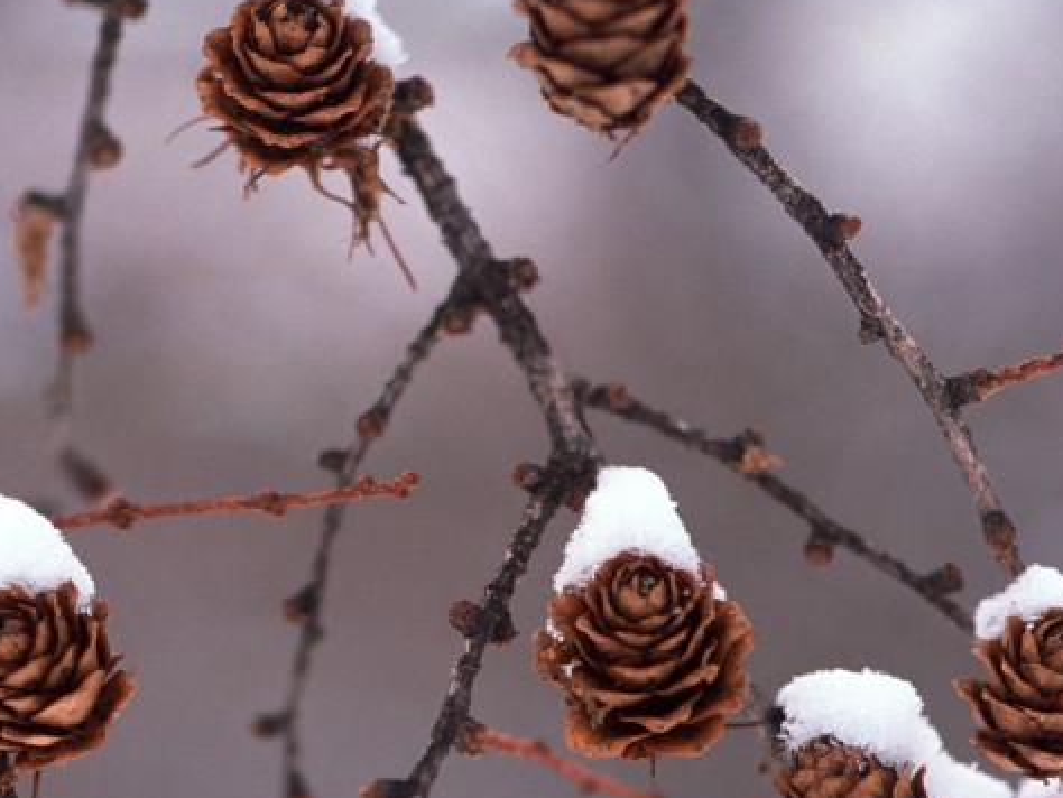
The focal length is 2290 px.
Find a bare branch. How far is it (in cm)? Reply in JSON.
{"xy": [241, 503], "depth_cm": 25.3}
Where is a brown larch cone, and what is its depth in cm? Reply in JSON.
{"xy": [299, 93], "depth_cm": 24.3}
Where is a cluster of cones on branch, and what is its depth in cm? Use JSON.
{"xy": [862, 749], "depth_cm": 24.3}
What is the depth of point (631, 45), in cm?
22.5
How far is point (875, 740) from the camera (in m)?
0.245
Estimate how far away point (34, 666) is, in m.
0.231
